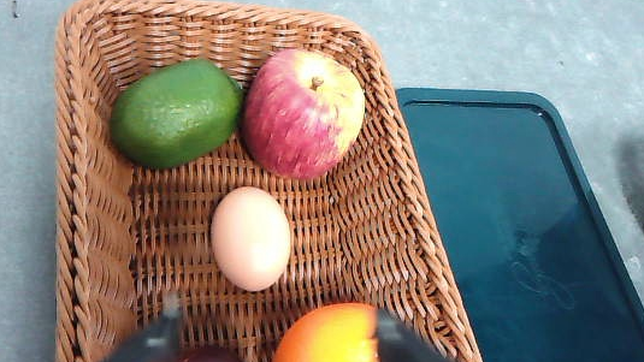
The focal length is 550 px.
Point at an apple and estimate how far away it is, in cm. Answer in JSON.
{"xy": [305, 104], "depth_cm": 29.9}
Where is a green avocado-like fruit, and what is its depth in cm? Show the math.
Position in the image: (178, 113)
Opposite edges: (115, 142), (237, 85)
Apparent size = √((237 - 115)² + (142 - 85)²) = 135 px
Real size ≈ 7.7 cm
Depth = focal length · real size / apparent size = 550 · 7.7 / 135 = 31.4 cm
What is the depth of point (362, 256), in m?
0.33
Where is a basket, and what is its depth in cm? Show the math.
Position in the image: (134, 224)
Opposite edges: (58, 192), (424, 190)
Apparent size = √((424 - 58)² + (192 - 190)²) = 366 px
Real size ≈ 19.7 cm
Depth = focal length · real size / apparent size = 550 · 19.7 / 366 = 29.6 cm
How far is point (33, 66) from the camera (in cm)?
35.6
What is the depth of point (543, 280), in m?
0.39
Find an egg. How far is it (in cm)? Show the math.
Position in the image: (250, 227)
Opposite edges: (250, 188), (250, 290)
Apparent size = 290 - 188 = 102 px
Real size ≈ 5.7 cm
Depth = focal length · real size / apparent size = 550 · 5.7 / 102 = 30.7 cm
